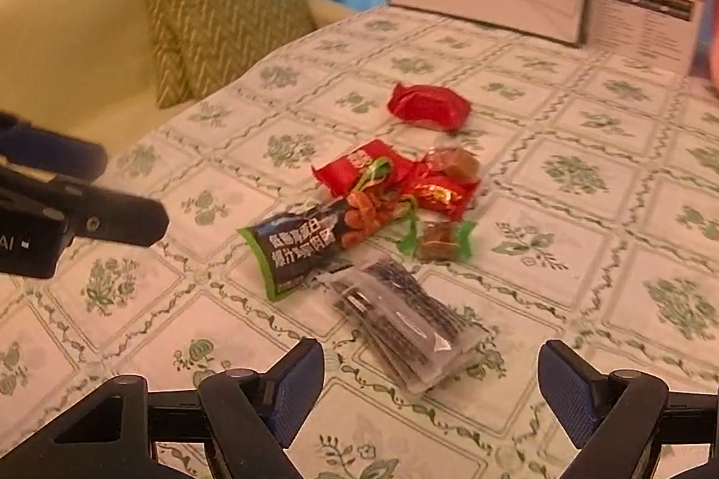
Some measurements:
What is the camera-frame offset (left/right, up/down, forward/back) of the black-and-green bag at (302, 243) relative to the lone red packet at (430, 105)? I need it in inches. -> left by 2.8in, down by 4.2in and back by 4.8in
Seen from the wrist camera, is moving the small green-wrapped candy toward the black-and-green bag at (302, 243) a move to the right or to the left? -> left
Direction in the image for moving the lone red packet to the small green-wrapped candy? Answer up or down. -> down
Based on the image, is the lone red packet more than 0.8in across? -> yes
